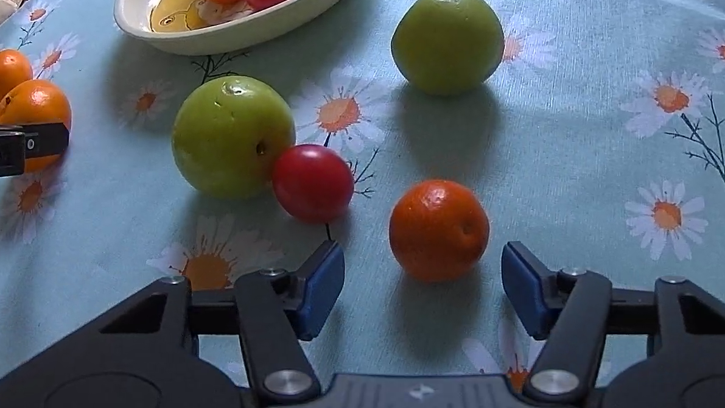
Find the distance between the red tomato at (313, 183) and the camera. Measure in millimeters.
It's roughly 171 mm from the lens.
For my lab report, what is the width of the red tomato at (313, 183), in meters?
0.033 m or so.
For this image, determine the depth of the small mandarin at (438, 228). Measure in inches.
The camera is 5.9 in from the small mandarin at (438, 228).
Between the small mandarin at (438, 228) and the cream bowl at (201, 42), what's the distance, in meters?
0.171 m
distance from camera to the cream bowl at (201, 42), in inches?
Roughly 8.9 in from the viewpoint.
